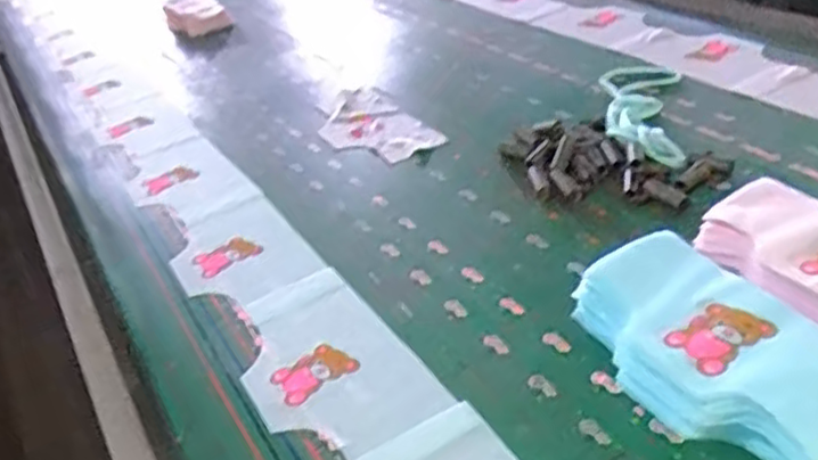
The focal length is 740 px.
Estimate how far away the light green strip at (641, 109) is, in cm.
115.1
